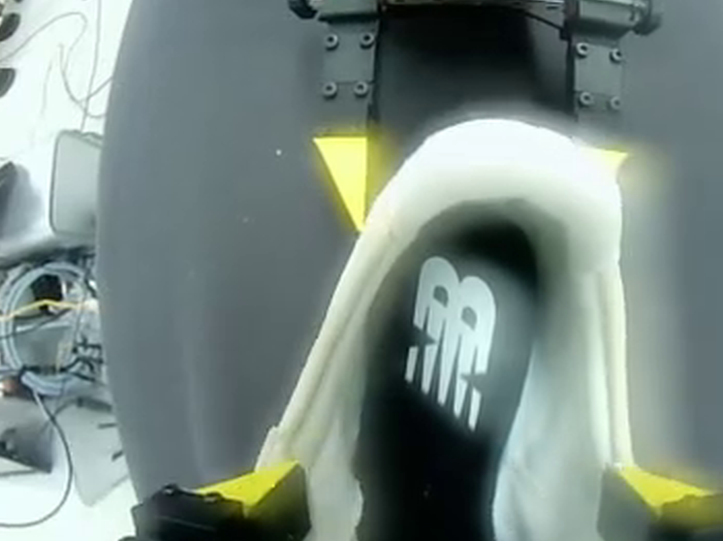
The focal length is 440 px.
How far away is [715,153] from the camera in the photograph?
0.168 m

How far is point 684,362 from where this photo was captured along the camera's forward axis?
16.8 centimetres

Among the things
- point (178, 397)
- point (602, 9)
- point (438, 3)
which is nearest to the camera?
point (602, 9)

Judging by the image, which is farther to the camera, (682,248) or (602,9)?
(682,248)

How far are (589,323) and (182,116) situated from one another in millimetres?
207

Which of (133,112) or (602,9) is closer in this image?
(602,9)

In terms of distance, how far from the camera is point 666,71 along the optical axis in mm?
173

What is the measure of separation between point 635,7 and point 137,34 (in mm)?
261

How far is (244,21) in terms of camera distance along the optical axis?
0.202 metres

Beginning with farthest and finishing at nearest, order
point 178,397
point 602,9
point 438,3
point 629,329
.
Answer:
point 178,397 > point 629,329 > point 438,3 > point 602,9

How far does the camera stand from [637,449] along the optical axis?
6.67 inches

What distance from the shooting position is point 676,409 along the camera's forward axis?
16.7 cm

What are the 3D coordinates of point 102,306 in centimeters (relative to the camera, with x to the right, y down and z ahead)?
(-14.3, 1.5, 20.8)

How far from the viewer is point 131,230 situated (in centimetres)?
20.6

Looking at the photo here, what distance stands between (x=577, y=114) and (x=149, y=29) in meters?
0.238

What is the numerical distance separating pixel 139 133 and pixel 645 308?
273 millimetres

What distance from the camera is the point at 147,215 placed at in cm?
20.4

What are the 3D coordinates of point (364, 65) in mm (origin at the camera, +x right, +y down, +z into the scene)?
(-2, -77, 152)

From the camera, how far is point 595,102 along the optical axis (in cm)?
13.4

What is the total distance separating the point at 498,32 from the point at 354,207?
0.118 metres

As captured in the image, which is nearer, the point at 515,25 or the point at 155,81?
the point at 515,25

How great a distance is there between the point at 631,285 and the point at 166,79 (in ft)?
0.857

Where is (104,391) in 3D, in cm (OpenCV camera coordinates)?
(-61.0, 25.2, 85.6)
